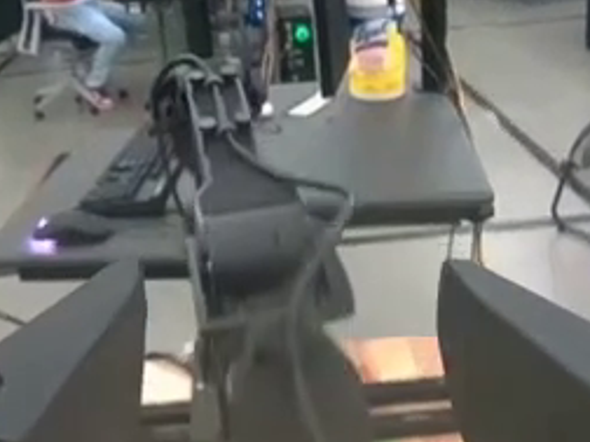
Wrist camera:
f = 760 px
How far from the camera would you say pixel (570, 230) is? 306 centimeters
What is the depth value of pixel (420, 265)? 284 centimeters
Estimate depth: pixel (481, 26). 610 centimeters
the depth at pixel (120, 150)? 147 centimeters
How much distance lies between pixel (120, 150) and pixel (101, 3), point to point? 355 centimeters
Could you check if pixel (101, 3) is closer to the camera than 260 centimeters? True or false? false
